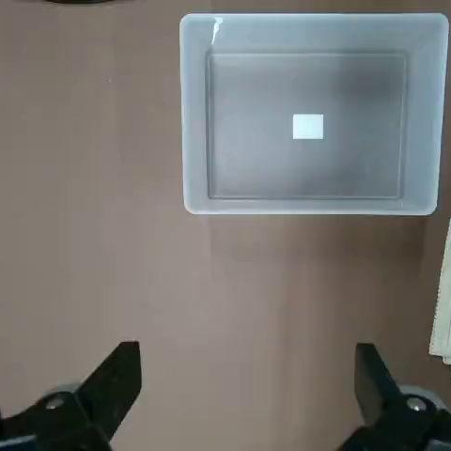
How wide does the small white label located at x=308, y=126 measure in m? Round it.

about 0.05 m

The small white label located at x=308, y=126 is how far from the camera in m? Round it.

about 0.55 m

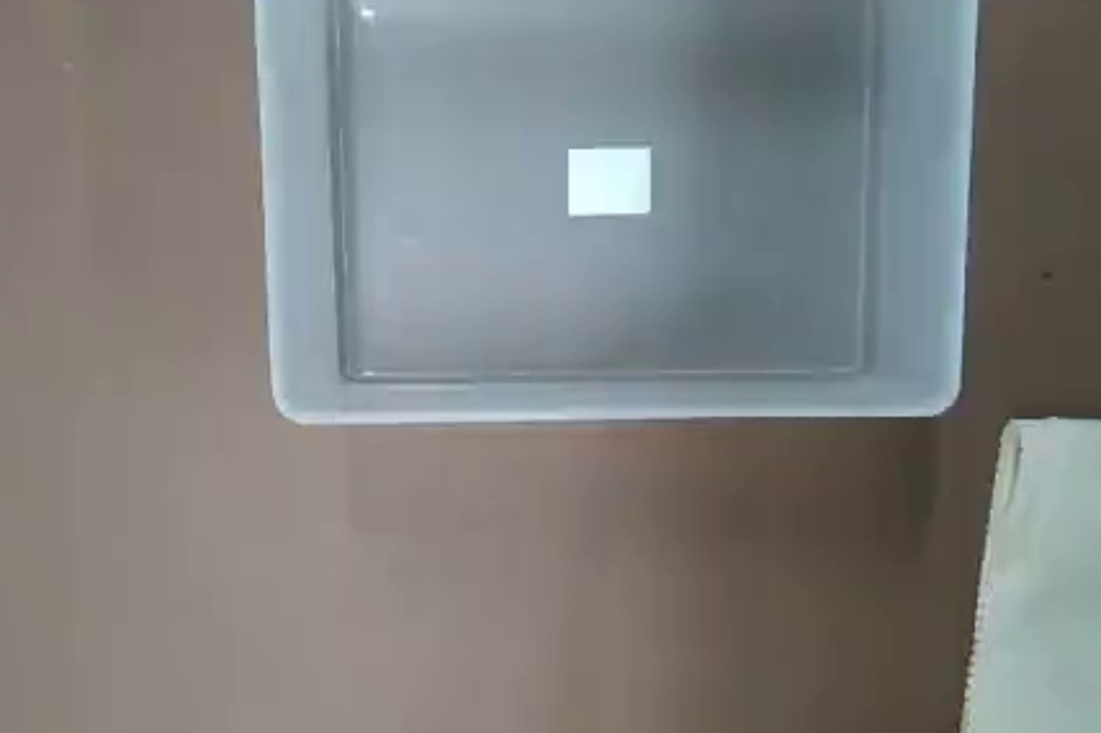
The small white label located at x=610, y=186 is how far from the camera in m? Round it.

about 0.55 m

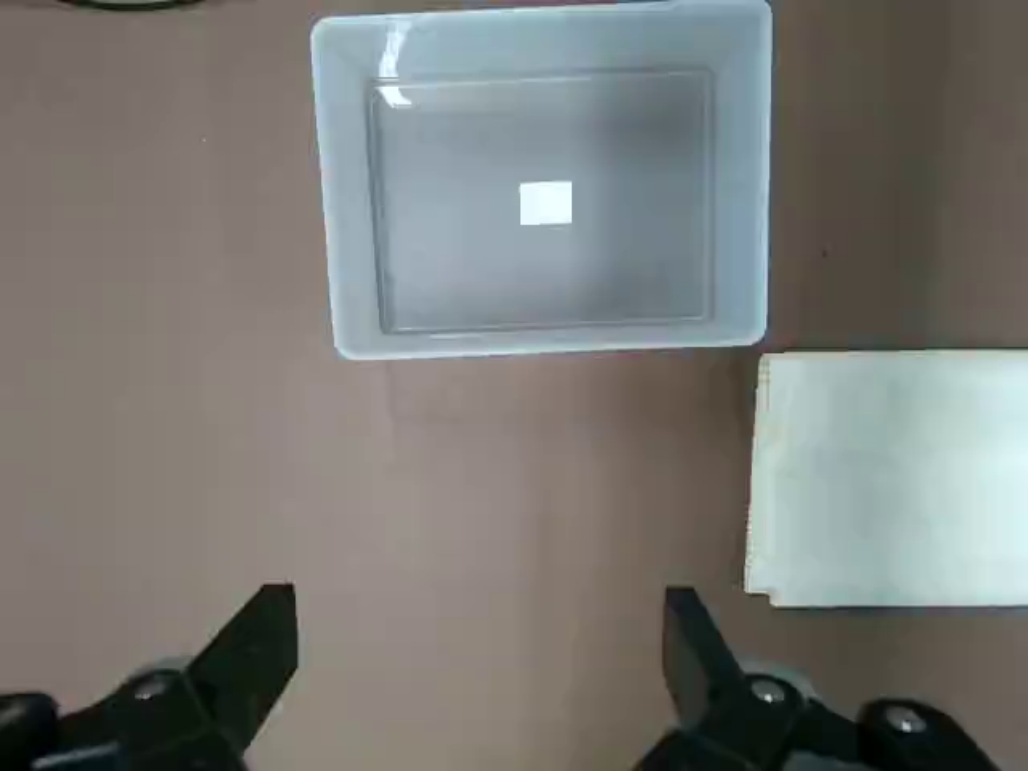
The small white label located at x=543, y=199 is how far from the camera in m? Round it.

about 0.55 m

